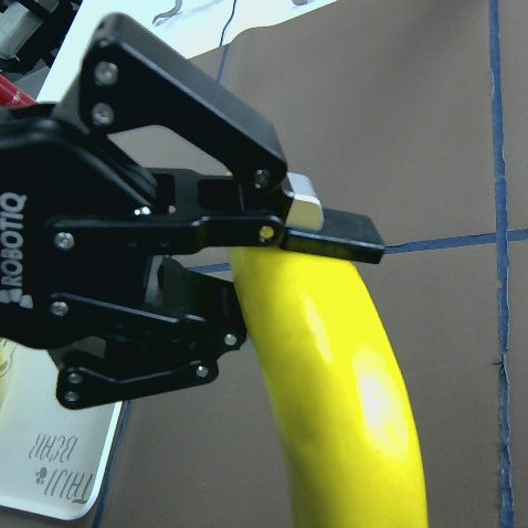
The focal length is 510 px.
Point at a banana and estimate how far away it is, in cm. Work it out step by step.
Location: (338, 394)
Edge pixels: (272, 403), (399, 372)
Apparent size = √((399 - 272)² + (403 - 372)²) = 131 px
True size ≈ 4.3 cm
Distance = focal length · true size / apparent size = 510 · 4.3 / 131 = 16.7 cm
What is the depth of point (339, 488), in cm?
15.4
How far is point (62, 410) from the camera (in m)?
0.624
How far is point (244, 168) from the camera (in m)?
0.161
